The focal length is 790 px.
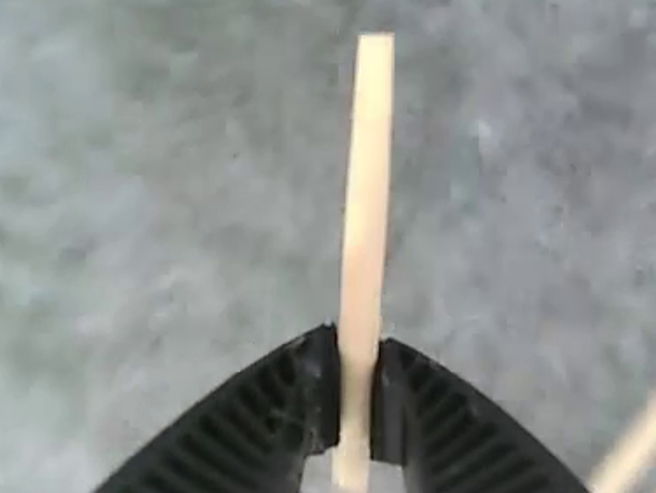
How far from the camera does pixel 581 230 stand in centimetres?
14.1

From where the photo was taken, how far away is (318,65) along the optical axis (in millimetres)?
140

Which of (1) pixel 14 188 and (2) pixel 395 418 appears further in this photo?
(1) pixel 14 188

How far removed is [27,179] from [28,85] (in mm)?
19

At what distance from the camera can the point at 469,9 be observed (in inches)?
5.15

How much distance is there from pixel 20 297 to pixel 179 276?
36 mm

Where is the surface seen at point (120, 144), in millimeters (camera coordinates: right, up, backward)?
(-39, 19, -154)

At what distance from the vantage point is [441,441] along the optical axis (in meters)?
0.107

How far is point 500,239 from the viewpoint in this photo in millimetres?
145

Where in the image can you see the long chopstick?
(365, 179)

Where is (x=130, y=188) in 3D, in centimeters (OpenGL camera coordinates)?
(-3.8, 1.1, -15.7)

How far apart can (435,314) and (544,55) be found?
53mm

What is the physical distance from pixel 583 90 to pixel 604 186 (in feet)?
0.058

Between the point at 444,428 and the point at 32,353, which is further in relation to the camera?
the point at 32,353

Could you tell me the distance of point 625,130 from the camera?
0.436 ft

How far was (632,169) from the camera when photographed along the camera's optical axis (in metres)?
0.135

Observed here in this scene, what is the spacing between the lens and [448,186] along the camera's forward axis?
0.143 metres

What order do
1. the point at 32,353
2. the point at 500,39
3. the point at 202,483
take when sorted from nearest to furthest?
the point at 202,483 → the point at 500,39 → the point at 32,353
